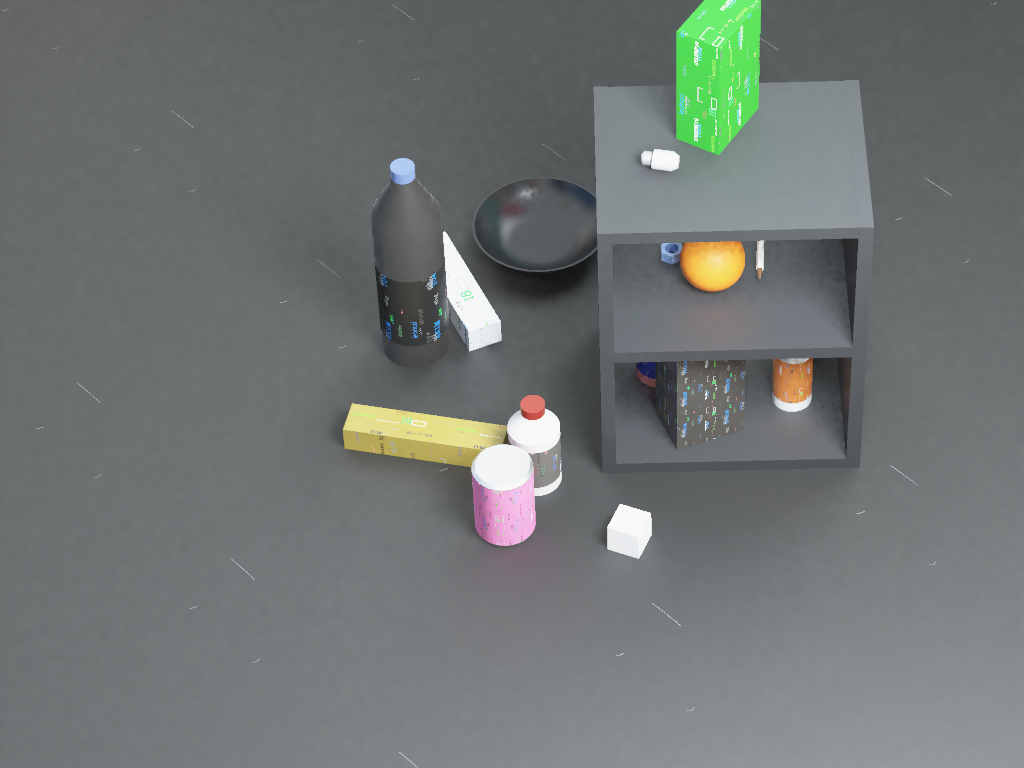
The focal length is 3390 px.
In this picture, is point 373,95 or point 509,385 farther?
point 373,95

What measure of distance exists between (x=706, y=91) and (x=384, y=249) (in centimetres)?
50.0

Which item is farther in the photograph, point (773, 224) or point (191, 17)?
point (191, 17)

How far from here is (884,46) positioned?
4716mm

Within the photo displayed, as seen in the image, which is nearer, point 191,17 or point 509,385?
point 509,385

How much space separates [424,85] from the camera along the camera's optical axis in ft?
15.400

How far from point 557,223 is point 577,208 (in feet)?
0.109

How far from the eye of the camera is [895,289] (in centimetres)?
439.3

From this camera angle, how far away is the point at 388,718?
3.946m

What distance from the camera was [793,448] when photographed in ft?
13.740

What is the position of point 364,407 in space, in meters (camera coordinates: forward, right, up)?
(4.233, -0.184, -0.029)

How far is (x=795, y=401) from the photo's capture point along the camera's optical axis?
421.6 centimetres

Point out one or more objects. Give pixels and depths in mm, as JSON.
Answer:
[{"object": "block", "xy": [629, 531], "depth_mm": 4075}, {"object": "box", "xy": [717, 72], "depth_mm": 3881}]

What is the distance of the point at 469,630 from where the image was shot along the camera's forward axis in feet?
13.226

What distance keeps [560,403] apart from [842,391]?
35.6 cm

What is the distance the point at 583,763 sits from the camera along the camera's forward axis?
3892 mm

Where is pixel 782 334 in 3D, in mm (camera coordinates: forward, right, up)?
(4047, 323, 59)

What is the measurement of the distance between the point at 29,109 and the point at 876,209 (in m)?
1.175
